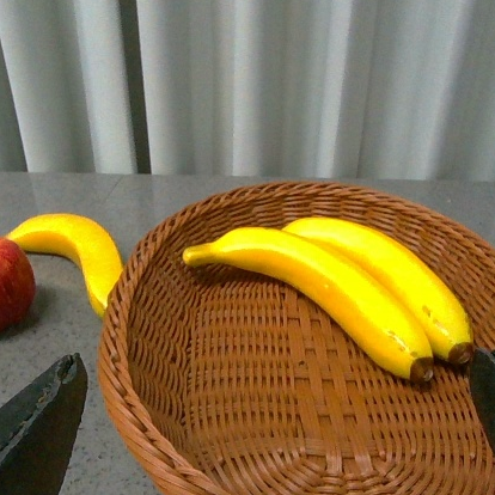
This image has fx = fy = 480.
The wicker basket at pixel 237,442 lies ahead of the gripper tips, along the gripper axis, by 10 cm.
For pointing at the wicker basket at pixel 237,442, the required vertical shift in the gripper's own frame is down.
